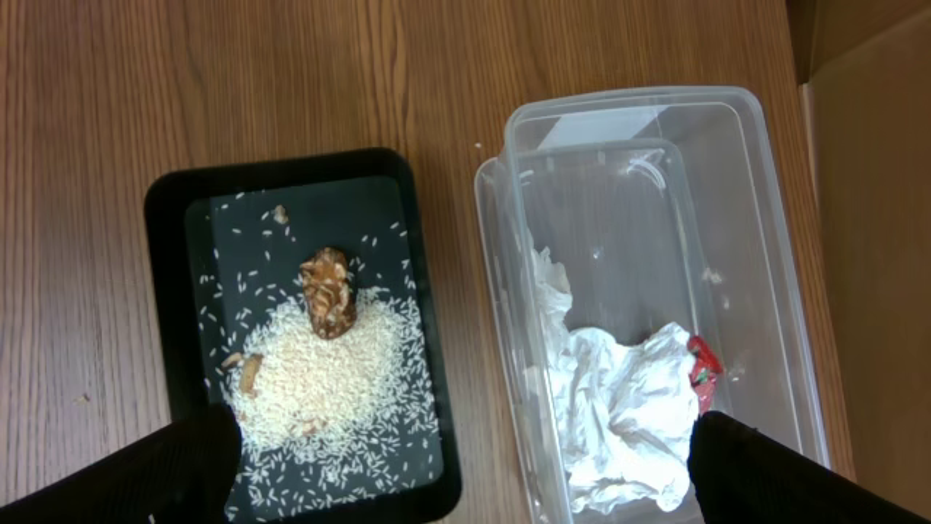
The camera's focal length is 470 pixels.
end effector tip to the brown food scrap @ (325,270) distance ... 28.2 cm
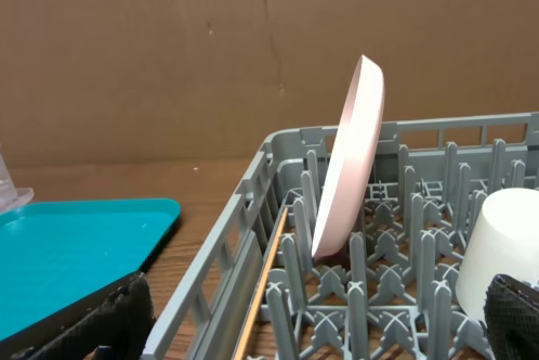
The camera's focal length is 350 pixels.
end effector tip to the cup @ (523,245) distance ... 17.0 cm
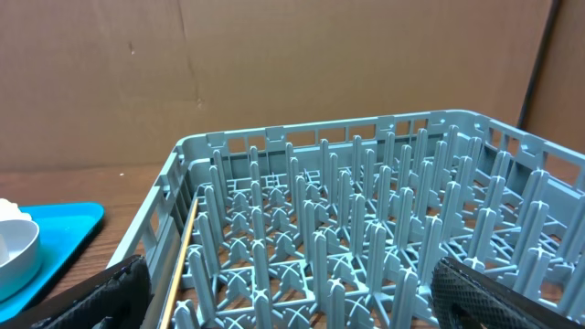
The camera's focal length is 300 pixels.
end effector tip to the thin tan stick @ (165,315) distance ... 23.0 cm
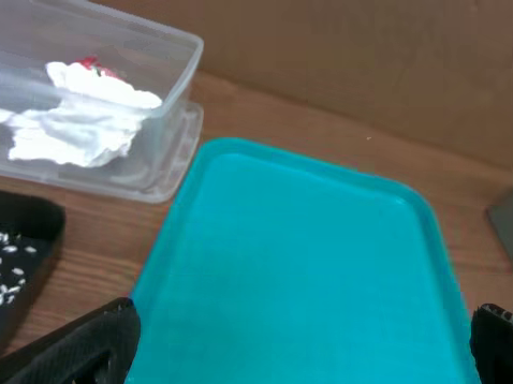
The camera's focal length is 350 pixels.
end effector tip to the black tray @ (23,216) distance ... 27.7 cm
